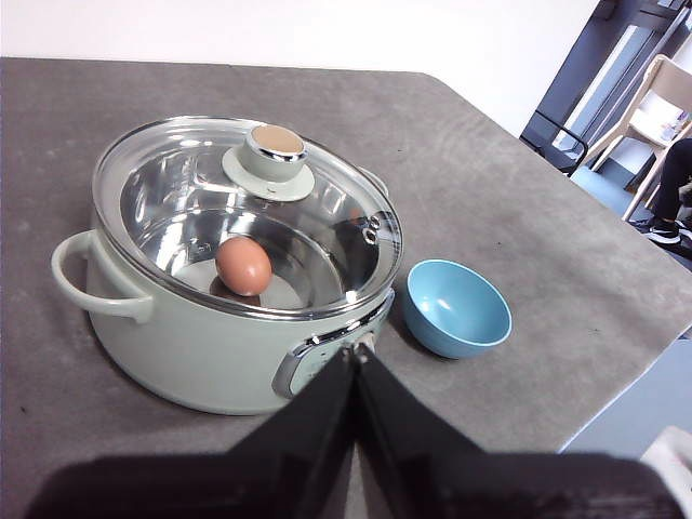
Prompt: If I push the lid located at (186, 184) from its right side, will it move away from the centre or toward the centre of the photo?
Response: away from the centre

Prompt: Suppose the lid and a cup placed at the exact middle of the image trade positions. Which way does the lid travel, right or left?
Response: right

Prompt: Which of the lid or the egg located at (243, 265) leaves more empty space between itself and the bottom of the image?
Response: the lid

